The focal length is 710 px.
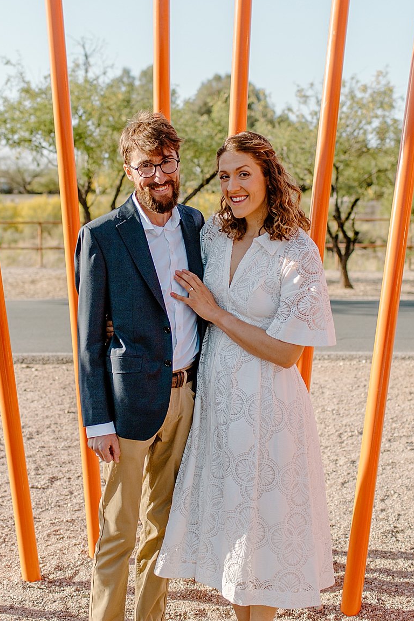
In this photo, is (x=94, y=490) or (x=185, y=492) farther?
(x=94, y=490)

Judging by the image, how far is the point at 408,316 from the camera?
12068mm

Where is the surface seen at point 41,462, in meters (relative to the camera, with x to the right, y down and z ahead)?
(-1.14, 1.04, 4.96)

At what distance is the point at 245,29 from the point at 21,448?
6.47ft

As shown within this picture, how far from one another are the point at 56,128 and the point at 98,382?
994 millimetres

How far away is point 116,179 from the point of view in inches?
600

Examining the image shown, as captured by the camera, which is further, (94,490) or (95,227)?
(94,490)

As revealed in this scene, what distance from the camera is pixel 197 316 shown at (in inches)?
102

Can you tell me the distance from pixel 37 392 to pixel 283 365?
5.03 m

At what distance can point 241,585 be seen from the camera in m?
2.48

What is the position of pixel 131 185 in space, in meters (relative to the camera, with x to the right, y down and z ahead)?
(-1.76, -2.92, 16.41)

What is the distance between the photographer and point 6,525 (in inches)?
155

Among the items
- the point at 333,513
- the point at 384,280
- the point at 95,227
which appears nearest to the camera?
the point at 95,227

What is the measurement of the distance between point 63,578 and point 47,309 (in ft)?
31.6

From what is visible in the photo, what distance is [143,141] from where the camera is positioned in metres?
2.38

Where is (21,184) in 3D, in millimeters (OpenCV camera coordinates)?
(-9347, -6351, 35532)

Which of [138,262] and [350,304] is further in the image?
[350,304]

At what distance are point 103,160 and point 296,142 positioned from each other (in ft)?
13.0

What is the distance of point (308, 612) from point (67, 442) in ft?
9.02

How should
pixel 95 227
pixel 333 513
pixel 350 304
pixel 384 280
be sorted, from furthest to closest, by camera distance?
pixel 350 304 → pixel 333 513 → pixel 384 280 → pixel 95 227

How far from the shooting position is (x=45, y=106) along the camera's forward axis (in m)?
13.6

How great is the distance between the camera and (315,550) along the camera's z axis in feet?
8.33

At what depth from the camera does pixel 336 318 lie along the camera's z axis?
11895 millimetres
